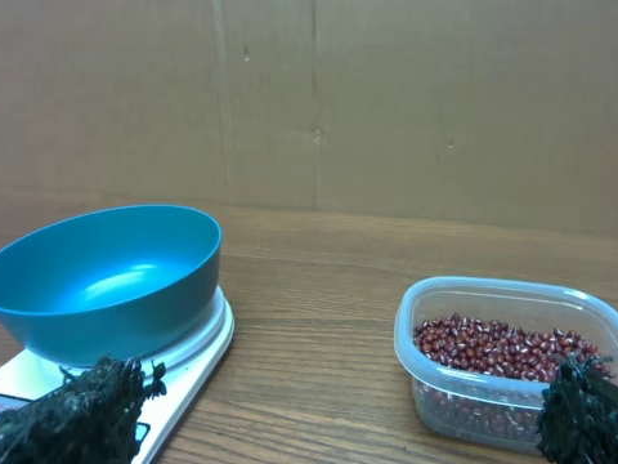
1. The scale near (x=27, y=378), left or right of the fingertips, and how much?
240 mm left
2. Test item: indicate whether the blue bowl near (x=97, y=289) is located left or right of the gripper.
left
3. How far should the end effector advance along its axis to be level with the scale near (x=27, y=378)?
160 mm
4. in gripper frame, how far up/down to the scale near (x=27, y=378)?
156 mm down
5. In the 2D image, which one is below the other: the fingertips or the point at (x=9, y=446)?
the point at (x=9, y=446)
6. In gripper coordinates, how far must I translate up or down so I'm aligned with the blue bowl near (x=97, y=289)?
134 mm down
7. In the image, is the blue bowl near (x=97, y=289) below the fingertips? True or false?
false
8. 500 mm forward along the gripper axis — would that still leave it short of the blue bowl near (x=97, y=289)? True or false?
false
